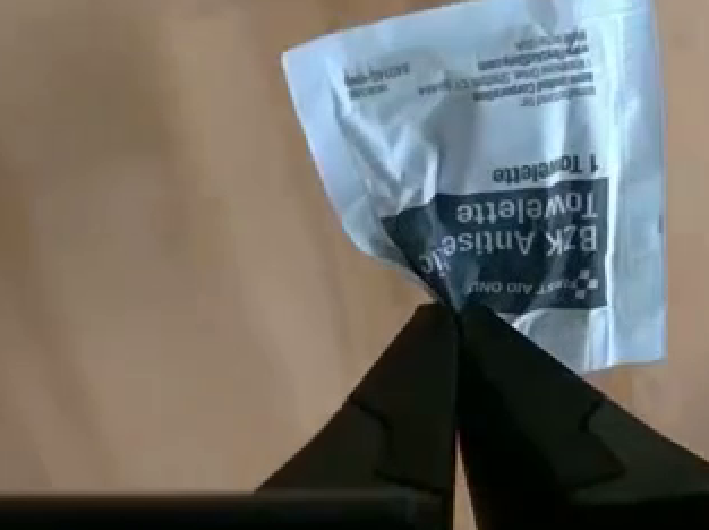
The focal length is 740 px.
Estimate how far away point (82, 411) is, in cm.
14.9
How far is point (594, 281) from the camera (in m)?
0.103
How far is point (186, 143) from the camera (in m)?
0.138
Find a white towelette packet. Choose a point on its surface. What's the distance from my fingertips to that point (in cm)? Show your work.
Where the fingertips would meet: at (463, 330), depth ≈ 10.9 cm
White towelette packet: at (481, 107), depth ≈ 9.6 cm
Ahead = object depth − fingertip depth = 9.6 − 10.9 = -1.3 cm
Right of the fingertips ≈ 0.1 cm
Down from the fingertips ≈ -3.1 cm
Distance = √(ahead² + right² + down²) = √((-1.3)² + 0.1² + (-3.1)²) = 3.4 cm
